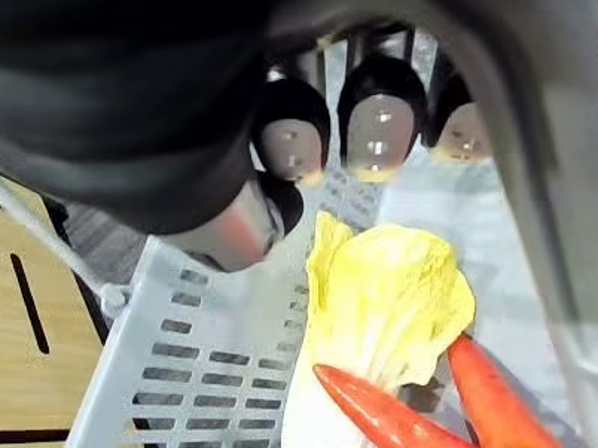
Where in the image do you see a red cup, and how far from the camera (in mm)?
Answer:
There isn't a red cup in this view.
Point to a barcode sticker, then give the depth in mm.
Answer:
I don't see a barcode sticker.
